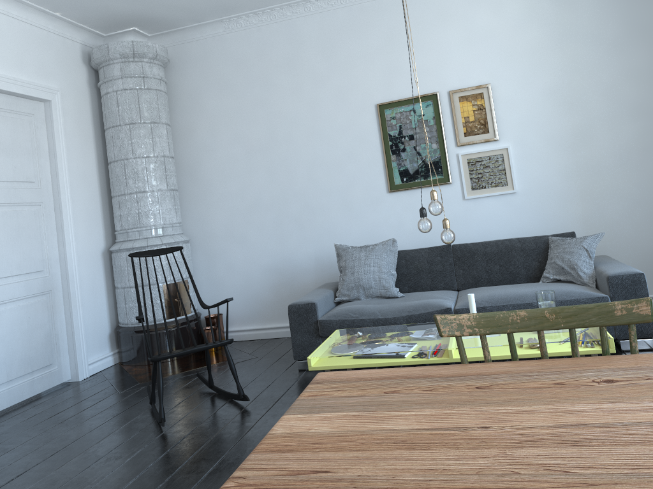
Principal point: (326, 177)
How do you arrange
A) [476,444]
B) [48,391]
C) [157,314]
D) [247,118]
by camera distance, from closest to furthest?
[476,444] < [48,391] < [157,314] < [247,118]

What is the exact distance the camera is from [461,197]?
16.1 ft

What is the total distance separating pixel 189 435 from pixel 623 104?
13.3 feet

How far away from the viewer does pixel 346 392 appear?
3.87ft

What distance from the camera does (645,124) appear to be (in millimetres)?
4544

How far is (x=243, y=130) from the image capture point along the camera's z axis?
545 cm

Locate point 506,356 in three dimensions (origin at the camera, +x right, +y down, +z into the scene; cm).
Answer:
(82, 81, 254)

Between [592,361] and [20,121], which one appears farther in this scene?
[20,121]

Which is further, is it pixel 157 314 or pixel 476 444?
pixel 157 314

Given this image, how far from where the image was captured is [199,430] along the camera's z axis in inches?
122

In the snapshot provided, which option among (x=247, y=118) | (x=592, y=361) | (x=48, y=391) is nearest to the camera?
(x=592, y=361)

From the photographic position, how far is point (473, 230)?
192 inches

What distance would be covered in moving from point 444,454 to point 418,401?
0.24 metres

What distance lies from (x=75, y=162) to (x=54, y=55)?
0.94 meters

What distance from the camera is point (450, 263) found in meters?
4.53

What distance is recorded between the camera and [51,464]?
289 centimetres

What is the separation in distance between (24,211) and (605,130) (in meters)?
4.71

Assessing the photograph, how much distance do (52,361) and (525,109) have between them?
4.39 m

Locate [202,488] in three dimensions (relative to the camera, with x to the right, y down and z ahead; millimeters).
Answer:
(-529, 1329, 2396)

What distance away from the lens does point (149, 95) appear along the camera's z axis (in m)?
5.18

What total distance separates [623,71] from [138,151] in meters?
4.21

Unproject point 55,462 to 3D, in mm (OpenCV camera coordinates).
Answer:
(-1404, 1480, 2912)

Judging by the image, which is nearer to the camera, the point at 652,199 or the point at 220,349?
the point at 652,199
